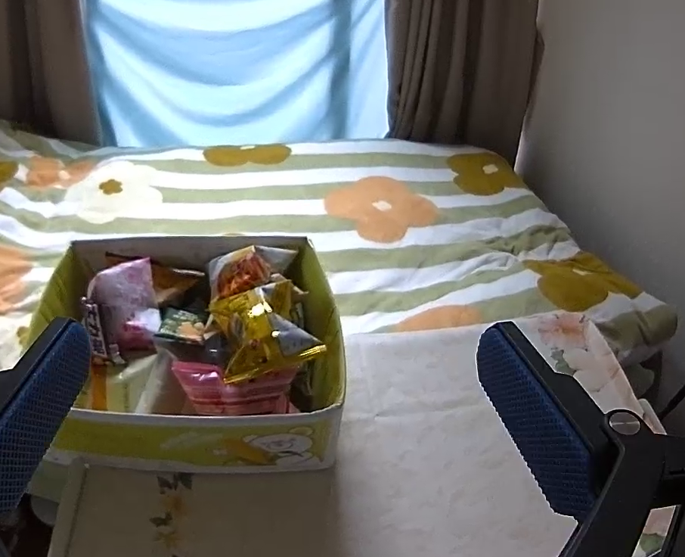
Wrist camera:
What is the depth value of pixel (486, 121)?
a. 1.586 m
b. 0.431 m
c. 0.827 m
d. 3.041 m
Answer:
a
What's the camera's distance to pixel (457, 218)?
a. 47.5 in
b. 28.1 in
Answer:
a
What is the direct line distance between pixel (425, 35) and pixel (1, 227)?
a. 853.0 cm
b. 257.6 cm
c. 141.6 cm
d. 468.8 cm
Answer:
c
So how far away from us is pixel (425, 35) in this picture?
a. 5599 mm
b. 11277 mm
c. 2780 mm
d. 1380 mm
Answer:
d
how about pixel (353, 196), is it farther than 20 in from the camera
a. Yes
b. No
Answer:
a
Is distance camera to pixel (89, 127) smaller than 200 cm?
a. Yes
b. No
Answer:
a
